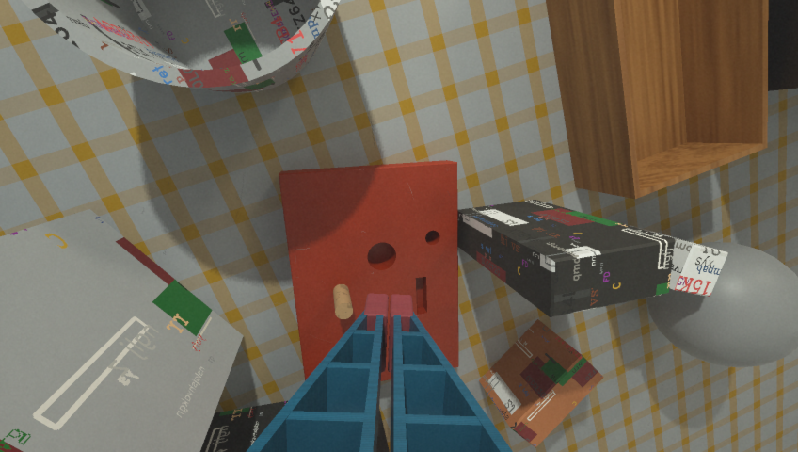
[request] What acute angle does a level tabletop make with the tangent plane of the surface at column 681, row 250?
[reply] 90 deg
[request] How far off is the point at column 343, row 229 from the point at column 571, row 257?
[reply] 94 mm
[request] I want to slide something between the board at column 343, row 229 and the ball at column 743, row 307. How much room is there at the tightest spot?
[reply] 113 mm
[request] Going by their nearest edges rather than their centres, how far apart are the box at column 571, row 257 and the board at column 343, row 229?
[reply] 4 mm
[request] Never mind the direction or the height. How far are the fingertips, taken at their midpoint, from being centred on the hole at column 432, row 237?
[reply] 34 mm
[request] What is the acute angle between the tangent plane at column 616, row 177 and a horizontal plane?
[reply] 90 deg
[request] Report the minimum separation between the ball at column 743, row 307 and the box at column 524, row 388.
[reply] 47 mm
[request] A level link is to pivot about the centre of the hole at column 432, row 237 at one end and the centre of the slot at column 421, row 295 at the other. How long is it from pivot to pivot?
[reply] 30 mm
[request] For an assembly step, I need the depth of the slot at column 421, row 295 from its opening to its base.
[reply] 7 mm
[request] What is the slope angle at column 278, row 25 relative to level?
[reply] 0 deg
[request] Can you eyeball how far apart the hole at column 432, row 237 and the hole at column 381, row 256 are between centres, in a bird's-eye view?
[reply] 26 mm
